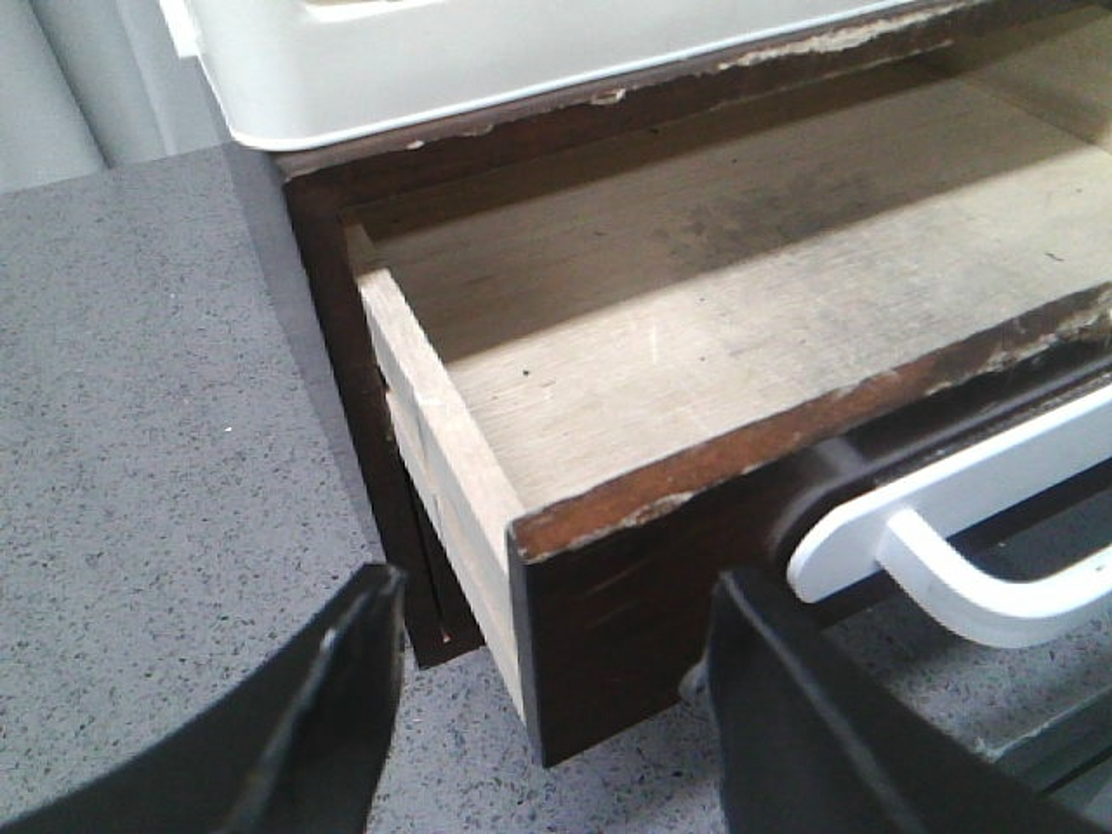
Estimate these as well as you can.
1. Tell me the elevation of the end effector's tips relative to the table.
198 millimeters
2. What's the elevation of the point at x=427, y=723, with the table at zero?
0 millimeters
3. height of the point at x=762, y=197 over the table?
120 millimeters
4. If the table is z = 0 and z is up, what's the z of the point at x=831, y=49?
206 millimeters
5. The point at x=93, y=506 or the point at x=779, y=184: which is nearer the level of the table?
The point at x=93, y=506
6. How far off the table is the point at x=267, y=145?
211 millimeters
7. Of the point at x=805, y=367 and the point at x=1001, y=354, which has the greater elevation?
The point at x=1001, y=354
